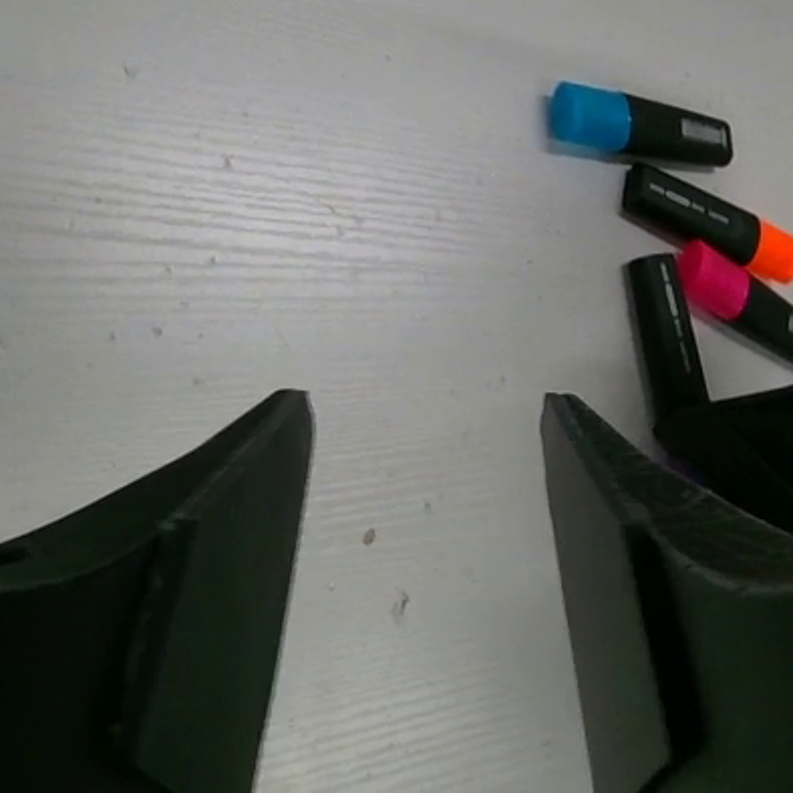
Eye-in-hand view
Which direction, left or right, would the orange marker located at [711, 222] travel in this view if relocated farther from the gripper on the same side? Right
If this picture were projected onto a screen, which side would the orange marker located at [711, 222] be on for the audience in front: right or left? Right
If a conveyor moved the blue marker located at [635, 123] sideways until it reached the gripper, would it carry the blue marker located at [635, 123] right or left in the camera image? Left
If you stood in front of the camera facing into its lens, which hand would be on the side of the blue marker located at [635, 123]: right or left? Left
